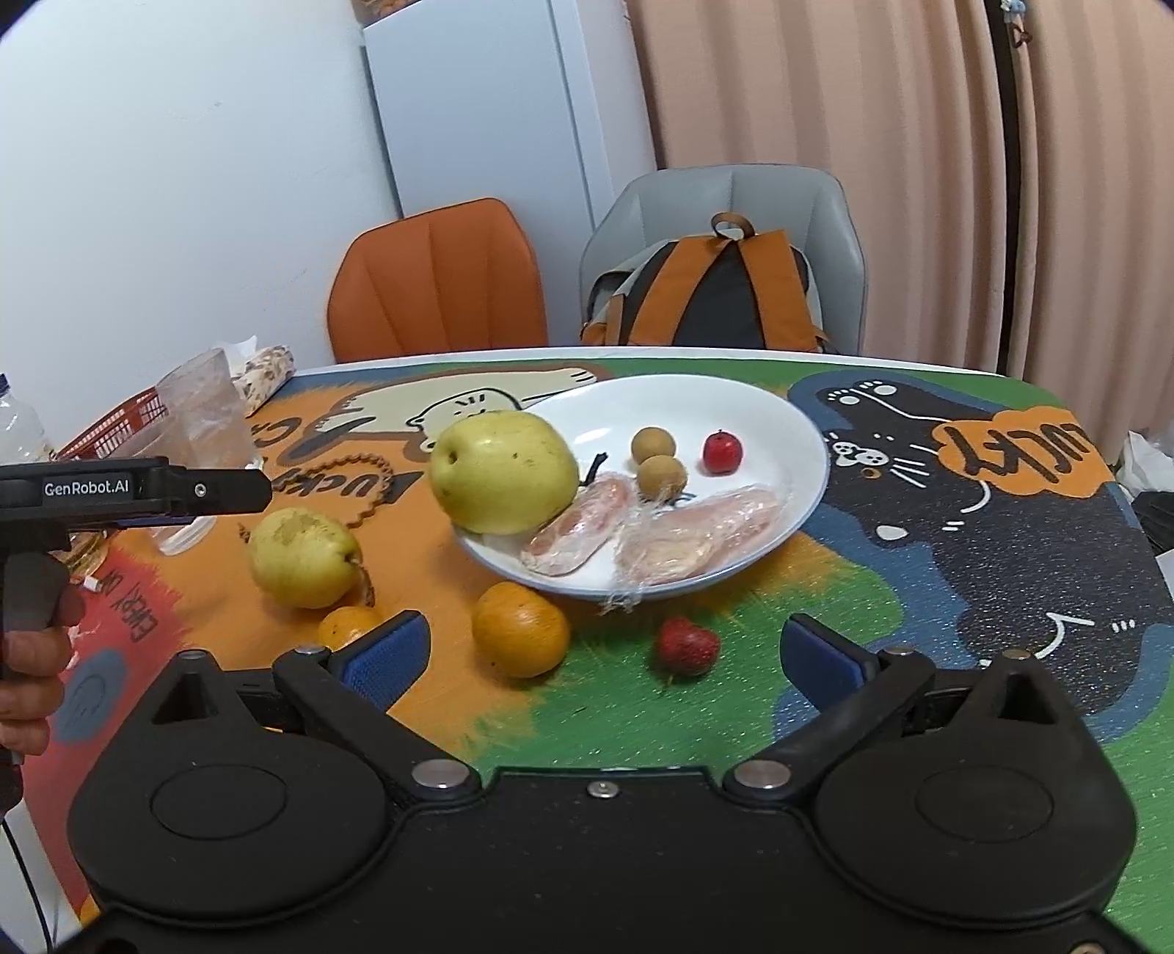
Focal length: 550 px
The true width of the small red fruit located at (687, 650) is 2.6 centimeters.
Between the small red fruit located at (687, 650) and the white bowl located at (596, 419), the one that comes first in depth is the small red fruit.
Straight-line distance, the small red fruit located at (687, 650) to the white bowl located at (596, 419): 19.9 centimeters.
